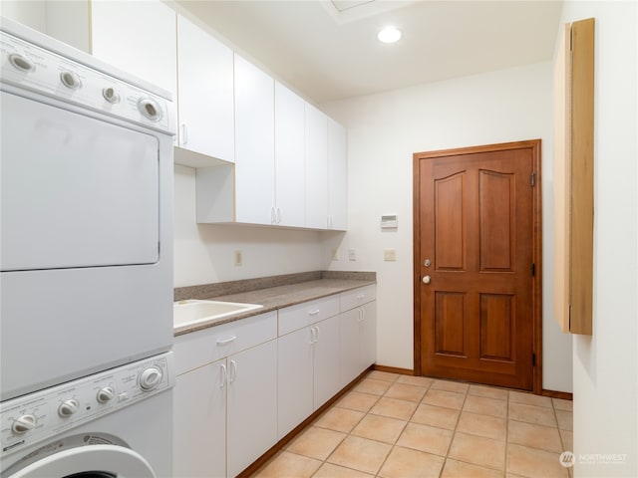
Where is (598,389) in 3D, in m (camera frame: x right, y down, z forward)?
(0.93, 0.50, 1.26)

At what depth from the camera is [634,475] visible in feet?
2.85

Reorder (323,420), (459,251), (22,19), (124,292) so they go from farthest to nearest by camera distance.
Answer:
(459,251), (323,420), (22,19), (124,292)

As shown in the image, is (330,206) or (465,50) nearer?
(465,50)

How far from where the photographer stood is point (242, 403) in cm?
184

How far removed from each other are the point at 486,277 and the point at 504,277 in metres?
0.13

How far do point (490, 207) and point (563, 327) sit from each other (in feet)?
6.11

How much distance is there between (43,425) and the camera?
817 mm

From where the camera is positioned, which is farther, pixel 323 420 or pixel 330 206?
pixel 330 206

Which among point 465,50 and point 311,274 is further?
point 311,274

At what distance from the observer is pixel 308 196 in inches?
118

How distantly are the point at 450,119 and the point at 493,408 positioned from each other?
2.35m

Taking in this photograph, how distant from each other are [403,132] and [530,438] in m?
2.55

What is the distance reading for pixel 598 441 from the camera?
4.12ft

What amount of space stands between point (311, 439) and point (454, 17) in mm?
2773

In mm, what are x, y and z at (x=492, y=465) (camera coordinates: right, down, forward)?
(945, 1233, 2055)

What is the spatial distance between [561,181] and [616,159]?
1.81ft

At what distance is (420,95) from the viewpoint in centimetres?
341

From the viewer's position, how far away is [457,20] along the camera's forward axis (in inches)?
94.5

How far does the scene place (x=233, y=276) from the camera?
2662mm

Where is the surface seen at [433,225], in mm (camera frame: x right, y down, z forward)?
(1009, -119, 3342)

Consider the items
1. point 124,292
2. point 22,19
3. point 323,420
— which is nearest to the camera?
point 124,292

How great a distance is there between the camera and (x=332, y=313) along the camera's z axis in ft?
9.06
